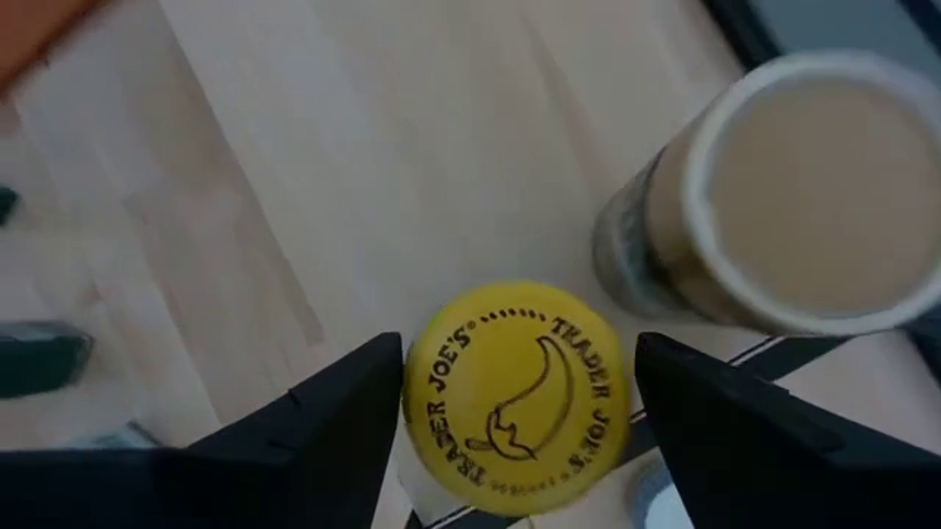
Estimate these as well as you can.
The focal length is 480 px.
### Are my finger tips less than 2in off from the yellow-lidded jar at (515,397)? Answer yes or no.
yes

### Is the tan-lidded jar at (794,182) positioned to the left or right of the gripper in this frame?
right

